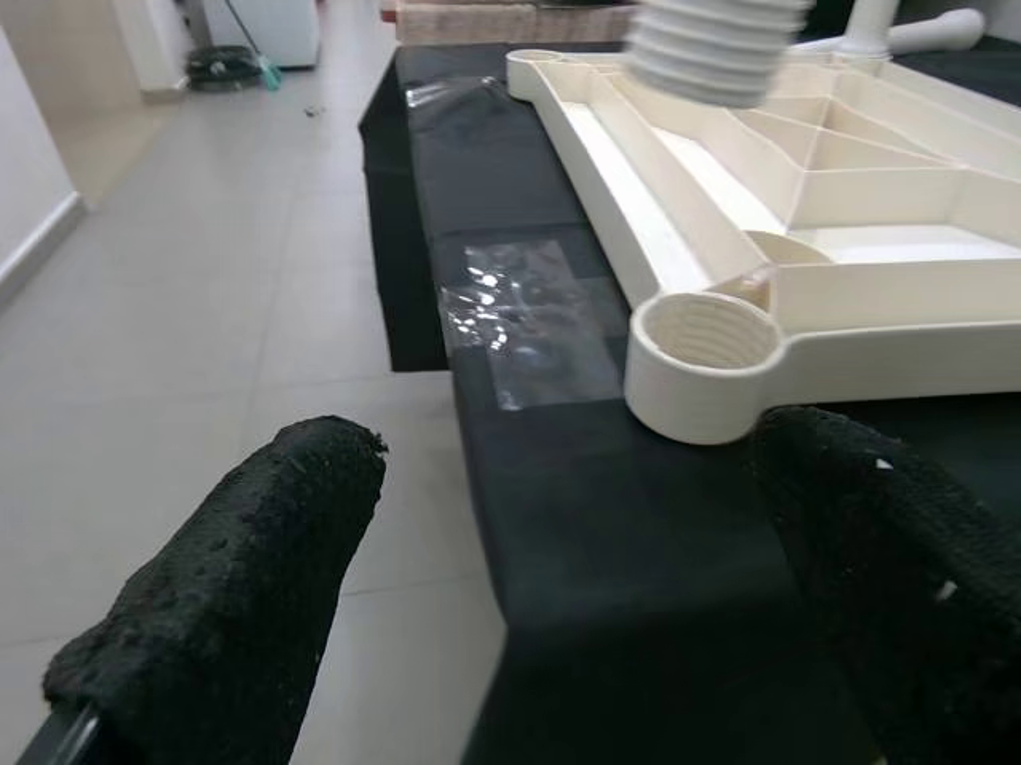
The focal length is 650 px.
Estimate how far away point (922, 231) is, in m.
0.377
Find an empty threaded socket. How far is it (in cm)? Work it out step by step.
Location: (702, 333)
Endpoints: (694, 441), (712, 294)
Apparent size = √((712 − 694)² + (441 − 294)²) = 148 px
Actual size ≈ 5.9 cm
Depth = focal length × actual size / apparent size = 650 × 5.9 / 148 = 25.9 cm
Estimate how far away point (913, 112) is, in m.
0.488
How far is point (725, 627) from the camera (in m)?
0.197
